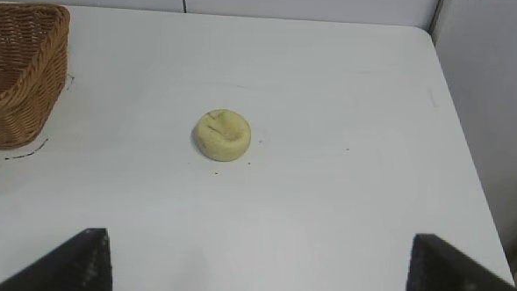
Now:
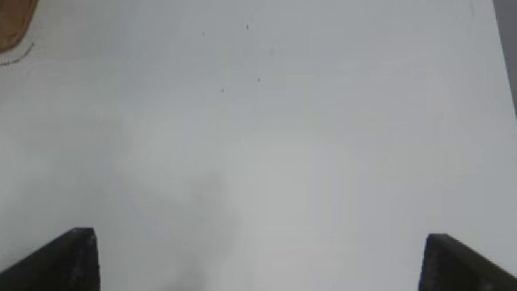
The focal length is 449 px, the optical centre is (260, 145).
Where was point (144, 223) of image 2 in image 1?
out of view
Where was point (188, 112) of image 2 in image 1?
[185, 196]
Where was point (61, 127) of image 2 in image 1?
[67, 211]
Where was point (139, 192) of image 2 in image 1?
[137, 269]
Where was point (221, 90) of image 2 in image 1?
[215, 176]
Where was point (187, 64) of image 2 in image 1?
[185, 154]
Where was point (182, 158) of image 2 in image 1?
[178, 237]
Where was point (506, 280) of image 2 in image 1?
on the gripper
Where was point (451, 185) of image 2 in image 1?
hidden
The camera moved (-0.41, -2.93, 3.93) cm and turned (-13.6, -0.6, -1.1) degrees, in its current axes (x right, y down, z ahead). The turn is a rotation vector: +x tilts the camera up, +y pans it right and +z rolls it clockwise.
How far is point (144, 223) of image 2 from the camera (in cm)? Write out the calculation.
Same point in image 1: out of view, so can't triangulate
Depth ≈ 36.8 cm
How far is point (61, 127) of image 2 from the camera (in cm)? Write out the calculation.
Same point in image 1: (67, 211)
Lens distortion: small
With the camera's turn undone = (67, 211) rotated by (13.6, 0.6, 1.1) degrees = (73, 100)
Disparity in y = 100 − 127 = -27 px
Pixels from centre = 100 − 145 = -45 px
Depth = (focal length × move down − pixels from centre × move ahead) / disparity = (449 × (-2.93) − (-45) × 3.93) / (-27) = (-1315.57 − (-176.85)) / (-27) = -1138.72 / (-27) = 42.2 cm
